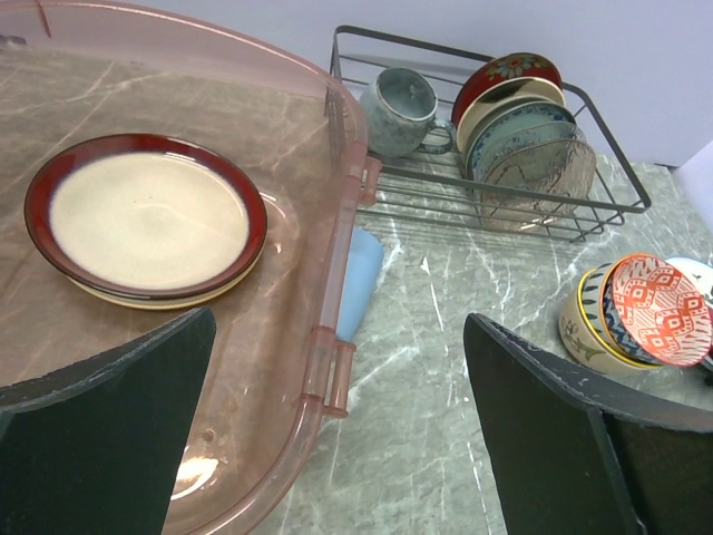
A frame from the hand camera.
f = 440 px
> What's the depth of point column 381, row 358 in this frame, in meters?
About 0.443 meters.
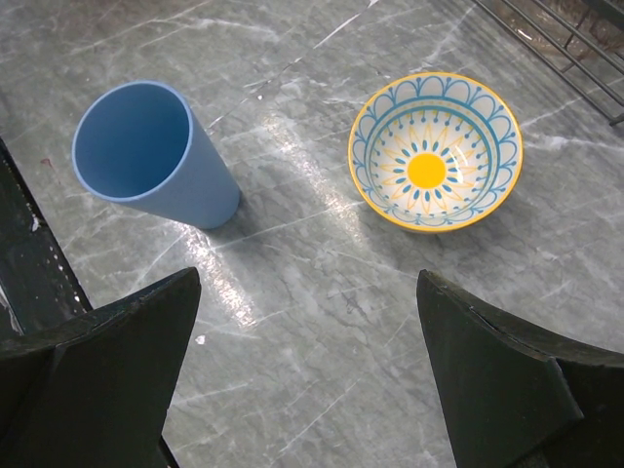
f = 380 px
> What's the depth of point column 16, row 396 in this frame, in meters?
About 0.062 meters.
